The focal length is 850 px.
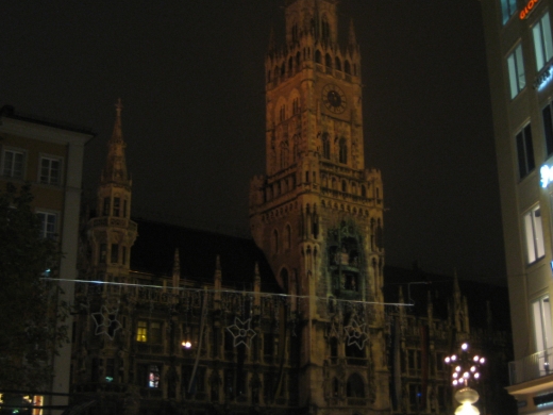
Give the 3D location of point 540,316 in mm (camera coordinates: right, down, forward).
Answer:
(9602, 3961, 30605)

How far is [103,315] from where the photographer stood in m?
63.8

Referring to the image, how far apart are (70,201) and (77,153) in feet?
10.3

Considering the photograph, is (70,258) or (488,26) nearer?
(488,26)

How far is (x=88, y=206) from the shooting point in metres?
74.1

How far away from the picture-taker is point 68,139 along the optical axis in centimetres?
4789

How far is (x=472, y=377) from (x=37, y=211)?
2417 centimetres

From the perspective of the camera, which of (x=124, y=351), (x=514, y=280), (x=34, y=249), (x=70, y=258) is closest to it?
(x=34, y=249)

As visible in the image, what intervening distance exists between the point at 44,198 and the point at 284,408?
37.5 meters

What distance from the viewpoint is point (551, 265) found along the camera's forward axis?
96.1 ft

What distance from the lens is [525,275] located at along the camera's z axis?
31644 mm

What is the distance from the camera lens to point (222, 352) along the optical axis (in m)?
74.2

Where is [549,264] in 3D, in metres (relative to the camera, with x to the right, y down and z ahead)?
(9.58, 2.00, 29.60)

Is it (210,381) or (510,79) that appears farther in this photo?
(210,381)

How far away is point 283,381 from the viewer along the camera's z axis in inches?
3025

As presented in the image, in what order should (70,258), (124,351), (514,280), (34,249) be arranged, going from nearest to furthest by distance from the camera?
(34,249), (514,280), (70,258), (124,351)

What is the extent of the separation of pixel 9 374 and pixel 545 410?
17757mm

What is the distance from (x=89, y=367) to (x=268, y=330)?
61.7 feet

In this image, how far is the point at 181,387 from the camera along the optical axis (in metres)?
70.8

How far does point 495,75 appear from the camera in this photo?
3555 cm

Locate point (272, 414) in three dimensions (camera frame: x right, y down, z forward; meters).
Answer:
(-0.33, 18.21, 74.39)

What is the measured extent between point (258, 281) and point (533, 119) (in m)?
48.4

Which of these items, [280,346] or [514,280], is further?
[280,346]
